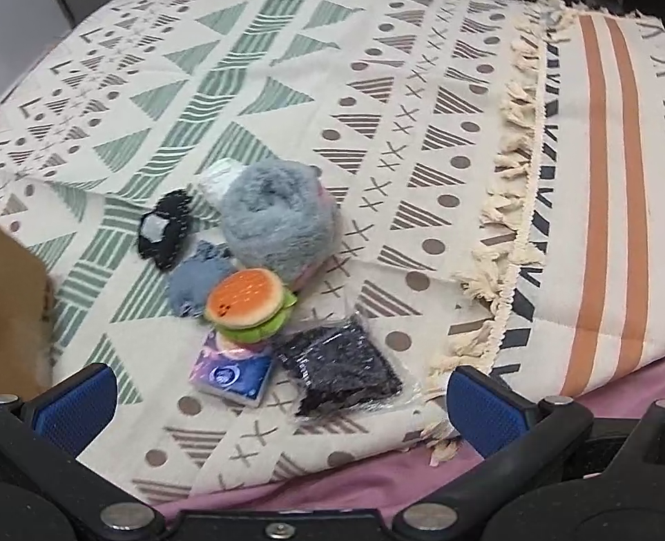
Q: In this picture, how far from the camera is pixel x=249, y=215?
A: 13.7 inches
Q: Please estimate how far pixel x=12, y=59 lies from pixel x=166, y=412.
A: 65.4 inches
Q: From this vantage point, how far off is pixel x=51, y=272?
A: 17.9 inches
Q: Check: pixel x=166, y=412 nearer than 8 inches to camera?
A: no
Q: How far is pixel x=531, y=70 from me, looking through this camera?
A: 18.3 inches
Q: How much distance separates the camera from pixel x=611, y=254?
A: 13.2 inches
